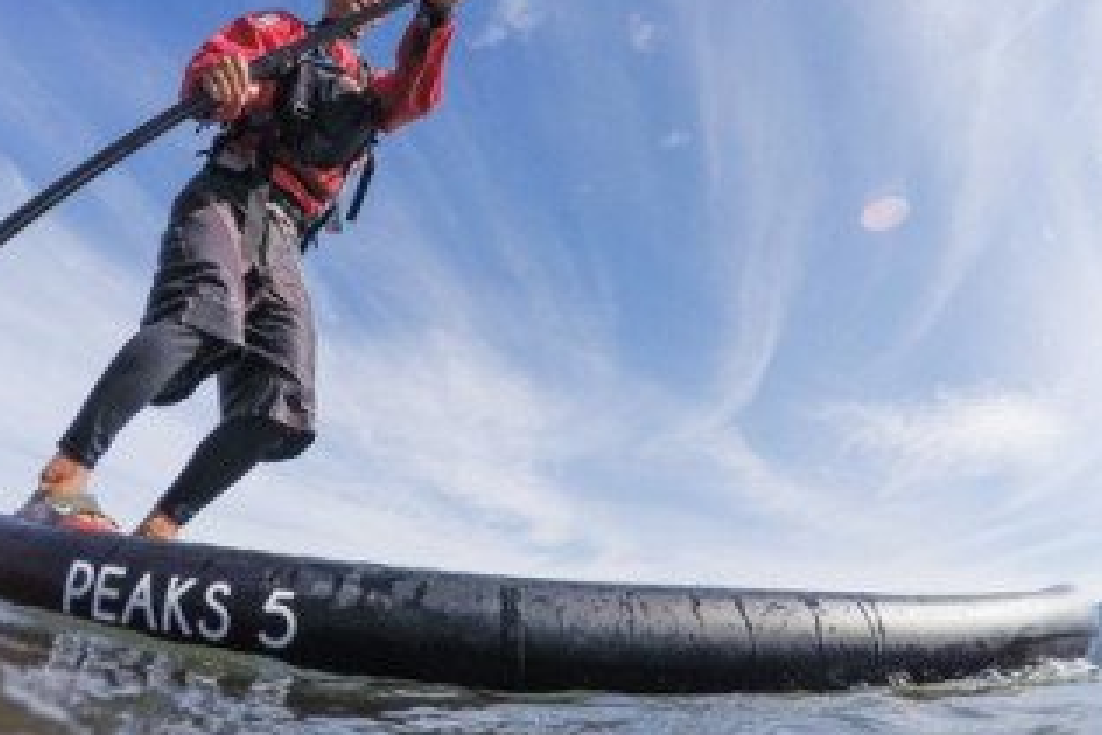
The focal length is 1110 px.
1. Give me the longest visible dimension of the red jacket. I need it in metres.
0.67 meters.
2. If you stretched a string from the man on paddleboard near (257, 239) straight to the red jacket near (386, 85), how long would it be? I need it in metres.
0.54 meters.
